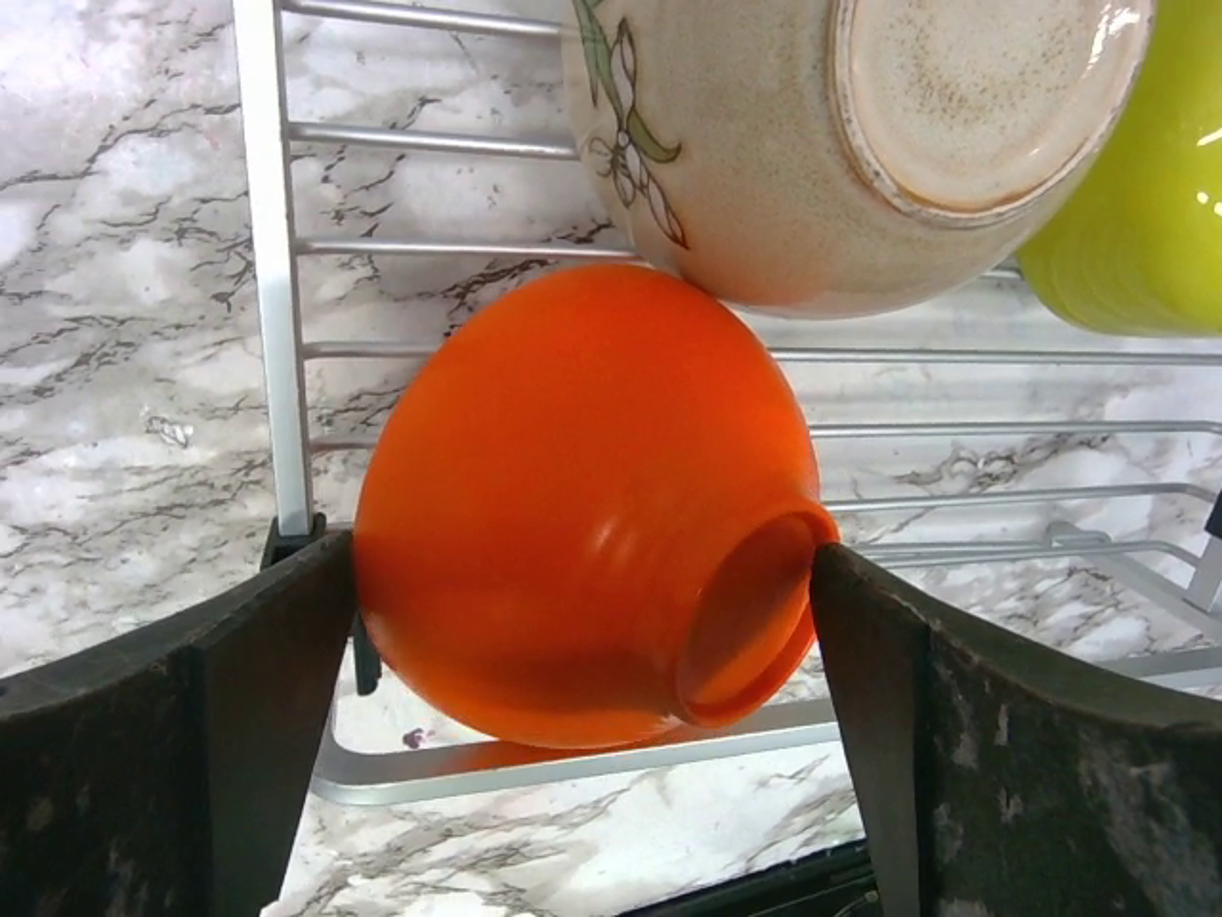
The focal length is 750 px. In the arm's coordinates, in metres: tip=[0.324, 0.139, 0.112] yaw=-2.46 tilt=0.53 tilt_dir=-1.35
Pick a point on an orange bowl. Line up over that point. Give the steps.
Orange bowl: at (573, 516)
Spot straight below the gripper: (587, 562)
Gap right in the picture ≈ -0.006 m
Gap up in the picture ≈ 0.021 m
Picture right, in the arm's axes = (cos(yaw), sin(yaw)) = (cos(-2.46), sin(-2.46)) = (-0.777, -0.630)
Picture up, in the arm's axes = (-sin(yaw), cos(yaw)) = (0.630, -0.777)
Move = gap right × picture right + gap up × picture up = -0.006 × (-0.777, -0.630) + 0.021 × (0.630, -0.777) = (0.018, -0.013) m
Goal = tip + move = (0.324, 0.139) + (0.018, -0.013) = (0.342, 0.126) m
Length of the move = √(0.018² + (-0.013)²) = 0.022 m
Lined up before the move (within 0.02 m)? 0.022 ≥ 0.02, so no
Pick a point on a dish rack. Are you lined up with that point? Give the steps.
Dish rack: at (268, 289)
Spot straight below the gripper: (587, 562)
Gap right in the picture ≈ -0.054 m
Gap up in the picture ≈ 0.052 m
Picture right, in the arm's axes = (cos(yaw), sin(yaw)) = (cos(-2.46), sin(-2.46)) = (-0.777, -0.630)
Picture up, in the arm's axes = (-sin(yaw), cos(yaw)) = (0.630, -0.777)
Move = gap right × picture right + gap up × picture up = -0.054 × (-0.777, -0.630) + 0.052 × (0.630, -0.777) = (0.075, -0.006) m
Goal = tip + move = (0.324, 0.139) + (0.075, -0.006) = (0.399, 0.133) m
Length of the move = √(0.075² + (-0.006)²) = 0.075 m
Lined up (within 0.02 m)? 0.075 ≥ 0.02, so no
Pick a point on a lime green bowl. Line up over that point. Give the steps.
Lime green bowl: at (1146, 211)
Spot straight below the gripper: (587, 562)
Gap right in the picture ≈ 0.139 m
Gap up in the picture ≈ 0.060 m
Picture right, in the arm's axes = (cos(yaw), sin(yaw)) = (cos(-2.46), sin(-2.46)) = (-0.777, -0.630)
Picture up, in the arm's axes = (-sin(yaw), cos(yaw)) = (0.630, -0.777)
Move = gap right × picture right + gap up × picture up = 0.139 × (-0.777, -0.630) + 0.060 × (0.630, -0.777) = (-0.070, -0.134) m
Goal = tip + move = (0.324, 0.139) + (-0.070, -0.134) = (0.254, 0.005) m
Length of the move = √((-0.070)² + (-0.134)²) = 0.151 m
Lined up before the move (within 0.02 m)? 0.151 ≥ 0.02, so no
